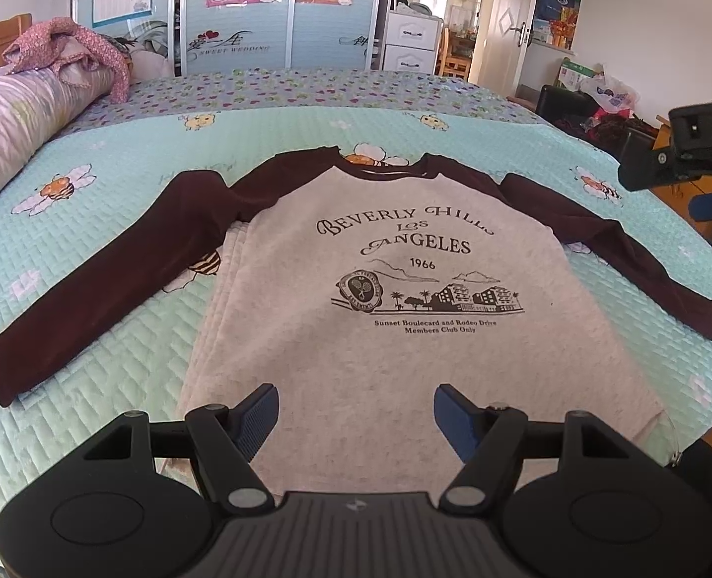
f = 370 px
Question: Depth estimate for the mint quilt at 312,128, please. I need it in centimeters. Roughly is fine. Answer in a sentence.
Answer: From the look of it, the mint quilt at 312,128 is 73 cm from the camera.

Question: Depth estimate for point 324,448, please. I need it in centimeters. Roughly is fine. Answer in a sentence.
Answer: From the look of it, point 324,448 is 24 cm from the camera.

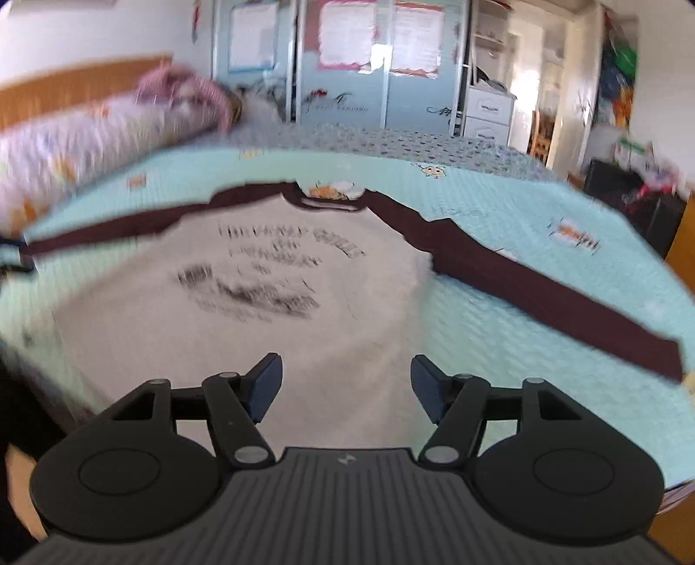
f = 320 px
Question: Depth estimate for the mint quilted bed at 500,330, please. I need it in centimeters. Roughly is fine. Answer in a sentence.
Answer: From the look of it, the mint quilted bed at 500,330 is 34 cm from the camera.

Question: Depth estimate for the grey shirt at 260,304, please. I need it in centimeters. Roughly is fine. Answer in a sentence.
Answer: From the look of it, the grey shirt at 260,304 is 35 cm from the camera.

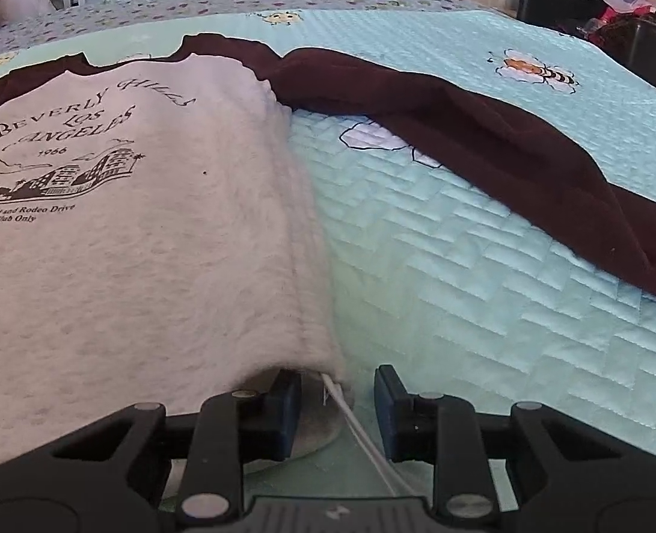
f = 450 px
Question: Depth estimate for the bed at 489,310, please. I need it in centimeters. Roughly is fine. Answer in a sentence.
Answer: From the look of it, the bed at 489,310 is 20 cm from the camera.

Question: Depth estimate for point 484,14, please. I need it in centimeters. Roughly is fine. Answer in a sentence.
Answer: From the look of it, point 484,14 is 85 cm from the camera.

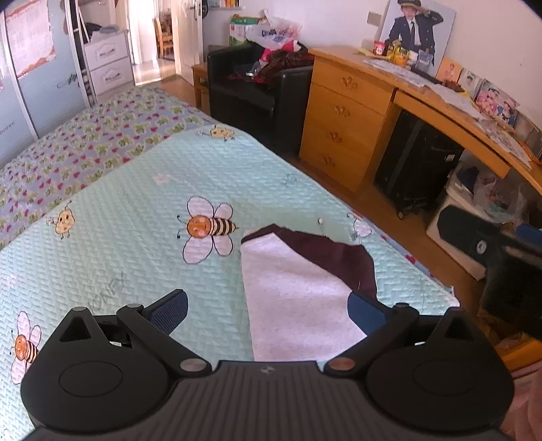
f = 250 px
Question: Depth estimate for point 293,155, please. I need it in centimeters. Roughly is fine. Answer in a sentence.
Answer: From the look of it, point 293,155 is 137 cm from the camera.

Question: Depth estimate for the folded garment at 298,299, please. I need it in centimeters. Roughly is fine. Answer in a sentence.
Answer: From the look of it, the folded garment at 298,299 is 43 cm from the camera.

